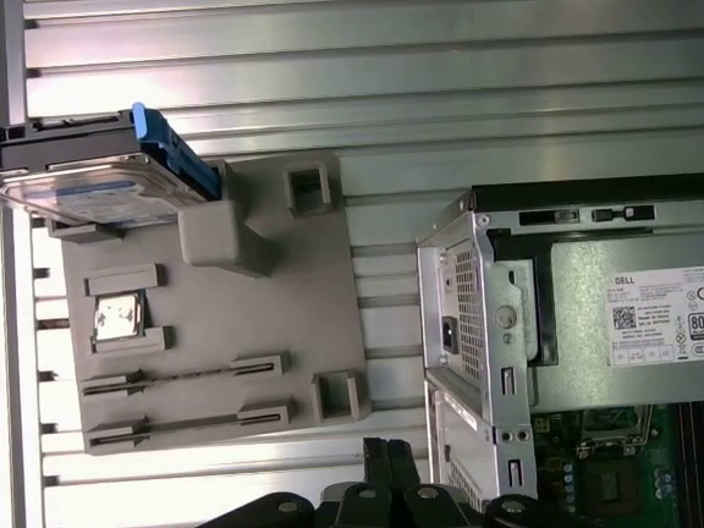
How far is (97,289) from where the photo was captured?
357mm

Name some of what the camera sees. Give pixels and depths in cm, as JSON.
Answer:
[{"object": "disk", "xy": [84, 185], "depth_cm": 25.0}, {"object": "grey plate", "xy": [208, 328], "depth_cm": 36.4}]

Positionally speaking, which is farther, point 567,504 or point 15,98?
point 15,98

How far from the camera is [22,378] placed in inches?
14.43

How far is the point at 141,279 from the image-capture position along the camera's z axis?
35.8 cm

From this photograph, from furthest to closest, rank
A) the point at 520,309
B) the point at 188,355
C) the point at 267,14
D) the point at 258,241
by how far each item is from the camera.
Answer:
the point at 267,14 → the point at 188,355 → the point at 258,241 → the point at 520,309

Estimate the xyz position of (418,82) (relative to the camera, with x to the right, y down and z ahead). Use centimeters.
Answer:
(5.3, -14.4, 38.6)

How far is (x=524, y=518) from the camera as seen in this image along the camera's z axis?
0.326 ft

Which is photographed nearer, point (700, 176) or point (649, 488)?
point (700, 176)

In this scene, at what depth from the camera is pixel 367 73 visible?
0.385m

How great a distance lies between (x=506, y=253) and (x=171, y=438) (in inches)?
11.30

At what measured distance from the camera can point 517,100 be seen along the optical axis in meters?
0.386

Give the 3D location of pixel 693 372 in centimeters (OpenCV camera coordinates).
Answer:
(15.5, 4.9, 21.6)

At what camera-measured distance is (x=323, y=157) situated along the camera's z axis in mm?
378

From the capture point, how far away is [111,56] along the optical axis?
0.385m

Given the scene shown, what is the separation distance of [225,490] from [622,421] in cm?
30.1

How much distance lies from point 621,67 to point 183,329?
15.85 inches
